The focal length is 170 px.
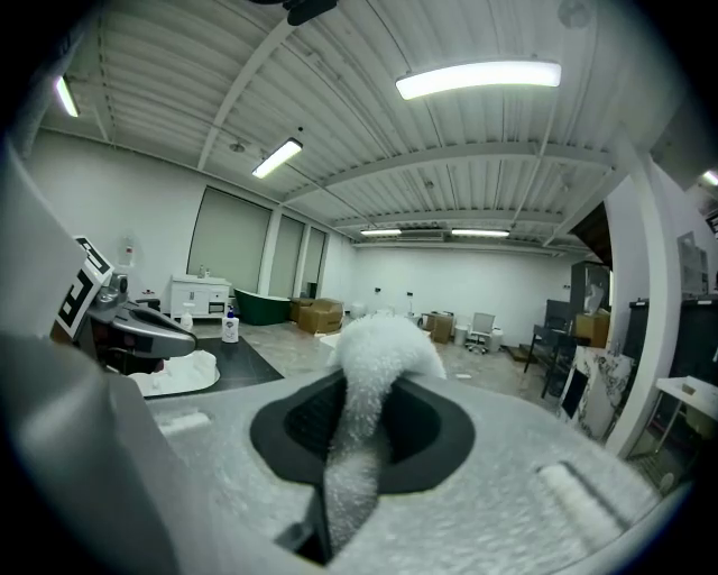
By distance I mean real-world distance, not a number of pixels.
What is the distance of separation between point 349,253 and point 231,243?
3.784 metres

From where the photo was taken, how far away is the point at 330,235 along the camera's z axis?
5233 millimetres

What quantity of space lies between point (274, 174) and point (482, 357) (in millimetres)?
5496

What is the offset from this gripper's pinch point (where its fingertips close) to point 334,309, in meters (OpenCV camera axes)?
(-0.624, 0.517, 3.529)

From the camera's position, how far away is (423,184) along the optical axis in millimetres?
2563

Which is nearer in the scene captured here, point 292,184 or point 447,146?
point 447,146

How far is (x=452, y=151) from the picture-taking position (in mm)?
1592

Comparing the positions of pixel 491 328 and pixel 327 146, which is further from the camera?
pixel 491 328

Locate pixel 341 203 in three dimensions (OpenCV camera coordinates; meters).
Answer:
(-0.527, -1.867, 3.786)

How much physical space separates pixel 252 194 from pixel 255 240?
104.3 cm

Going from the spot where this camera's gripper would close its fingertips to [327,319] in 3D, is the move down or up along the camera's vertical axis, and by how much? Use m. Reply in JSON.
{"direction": "down", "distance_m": 0.698}

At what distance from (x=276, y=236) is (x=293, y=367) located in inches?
123.80

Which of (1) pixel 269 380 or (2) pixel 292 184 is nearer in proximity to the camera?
(1) pixel 269 380

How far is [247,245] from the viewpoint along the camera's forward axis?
10.978ft

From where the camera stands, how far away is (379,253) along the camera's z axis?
579.9cm

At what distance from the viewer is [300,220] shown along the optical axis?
430.0 centimetres

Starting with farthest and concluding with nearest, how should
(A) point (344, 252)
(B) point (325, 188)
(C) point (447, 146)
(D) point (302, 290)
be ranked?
(A) point (344, 252)
(D) point (302, 290)
(B) point (325, 188)
(C) point (447, 146)

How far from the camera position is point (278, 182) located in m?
2.989

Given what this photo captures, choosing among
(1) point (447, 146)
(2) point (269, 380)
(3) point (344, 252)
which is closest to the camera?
(2) point (269, 380)

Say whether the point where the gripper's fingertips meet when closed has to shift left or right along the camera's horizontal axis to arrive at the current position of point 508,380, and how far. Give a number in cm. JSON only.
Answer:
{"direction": "right", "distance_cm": 223.6}

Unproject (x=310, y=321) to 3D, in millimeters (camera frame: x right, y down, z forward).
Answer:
(-1097, 789, 3345)

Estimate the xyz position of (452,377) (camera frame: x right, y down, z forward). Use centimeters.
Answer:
(126.6, 135.5, 209.6)

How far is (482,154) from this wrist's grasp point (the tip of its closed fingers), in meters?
2.388

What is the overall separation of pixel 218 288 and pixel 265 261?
1.355 meters

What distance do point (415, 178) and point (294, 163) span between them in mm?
1997

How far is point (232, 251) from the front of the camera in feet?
10.120

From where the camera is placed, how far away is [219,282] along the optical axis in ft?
8.511
